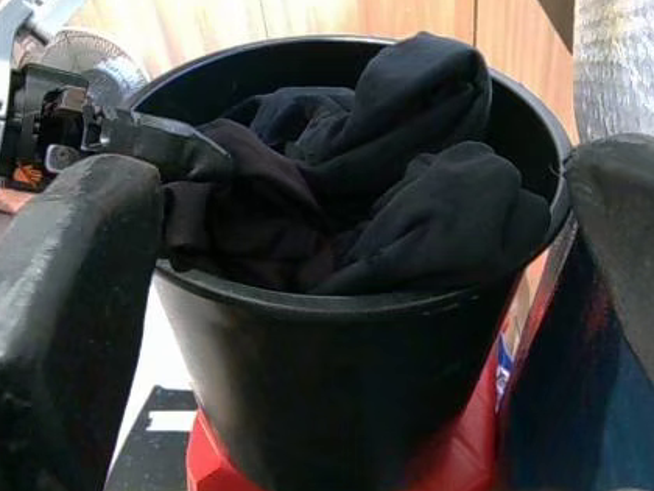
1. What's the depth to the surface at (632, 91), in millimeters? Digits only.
239
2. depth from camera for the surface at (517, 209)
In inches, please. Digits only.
11.8
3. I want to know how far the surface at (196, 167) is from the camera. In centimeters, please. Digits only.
31.2
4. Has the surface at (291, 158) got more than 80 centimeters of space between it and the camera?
no
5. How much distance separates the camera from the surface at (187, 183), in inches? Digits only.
12.6
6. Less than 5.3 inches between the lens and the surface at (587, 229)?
yes
